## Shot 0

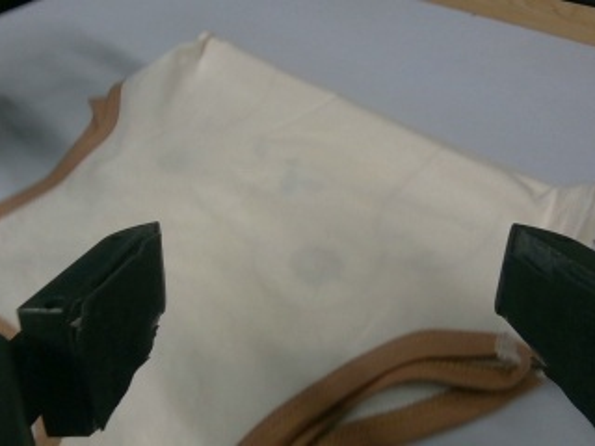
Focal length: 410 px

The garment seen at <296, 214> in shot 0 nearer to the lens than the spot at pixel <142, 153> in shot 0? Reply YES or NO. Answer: YES
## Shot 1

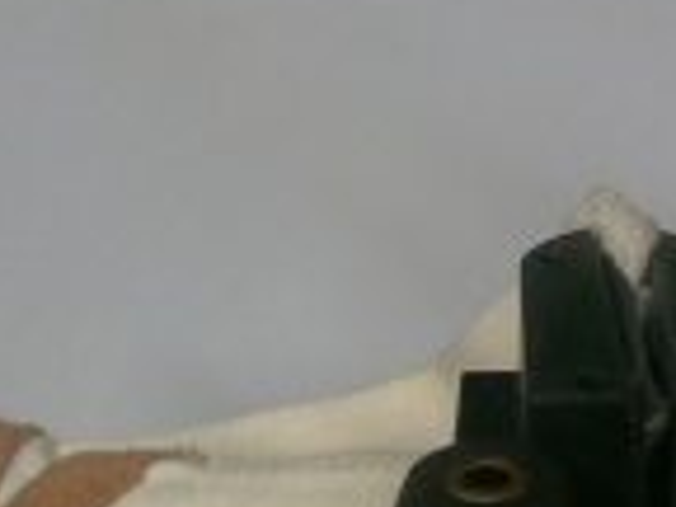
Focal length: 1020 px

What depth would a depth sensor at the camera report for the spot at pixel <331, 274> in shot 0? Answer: 7.1 in from the camera.
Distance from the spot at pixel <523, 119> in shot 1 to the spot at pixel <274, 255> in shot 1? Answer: Roughly 2.7 in in a straight line.
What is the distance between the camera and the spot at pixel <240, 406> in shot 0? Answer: Maybe 5.8 in.
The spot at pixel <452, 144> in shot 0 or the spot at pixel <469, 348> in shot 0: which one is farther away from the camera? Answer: That would be the spot at pixel <452, 144> in shot 0.
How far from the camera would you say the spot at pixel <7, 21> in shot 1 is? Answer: It's roughly 12.3 in from the lens.
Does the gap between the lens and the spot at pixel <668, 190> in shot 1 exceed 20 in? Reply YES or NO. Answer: NO
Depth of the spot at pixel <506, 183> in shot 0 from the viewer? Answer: Somewhere near 7.9 in.
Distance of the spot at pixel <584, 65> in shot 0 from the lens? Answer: Maybe 10.0 in.
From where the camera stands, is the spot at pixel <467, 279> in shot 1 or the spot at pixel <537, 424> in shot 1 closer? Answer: The spot at pixel <537, 424> in shot 1, by the look of it.
